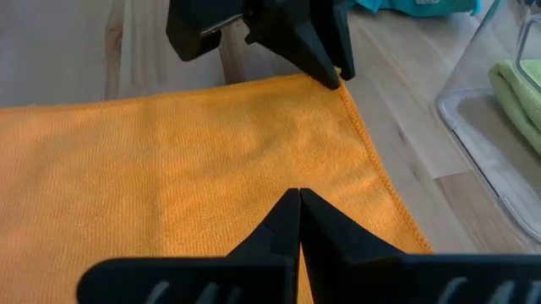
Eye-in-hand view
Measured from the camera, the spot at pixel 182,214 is 17 cm away.
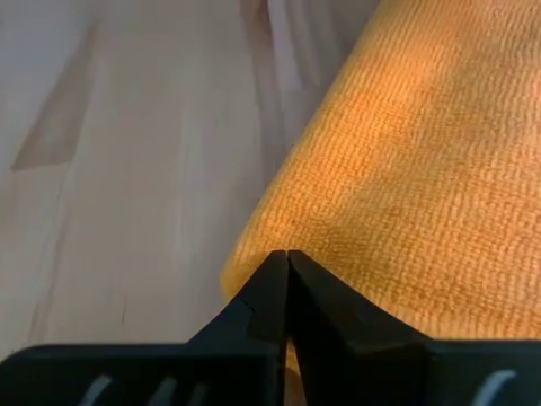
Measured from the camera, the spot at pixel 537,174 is 11 cm away.
